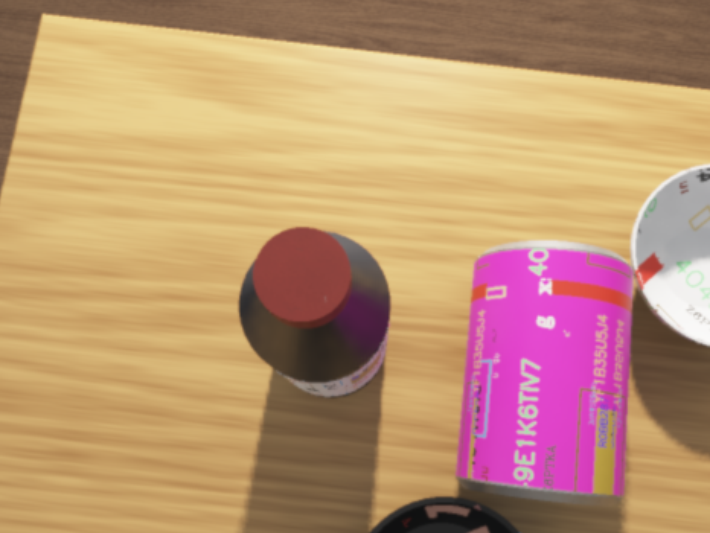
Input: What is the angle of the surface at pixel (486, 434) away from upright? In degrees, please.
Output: 40
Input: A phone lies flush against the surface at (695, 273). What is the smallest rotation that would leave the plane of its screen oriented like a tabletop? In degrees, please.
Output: 0
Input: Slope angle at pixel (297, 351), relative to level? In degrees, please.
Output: 64
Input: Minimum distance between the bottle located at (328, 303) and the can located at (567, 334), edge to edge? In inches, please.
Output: 1.5
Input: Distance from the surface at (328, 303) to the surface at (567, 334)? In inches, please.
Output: 4.9
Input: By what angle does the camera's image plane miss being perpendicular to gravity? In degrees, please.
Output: 14
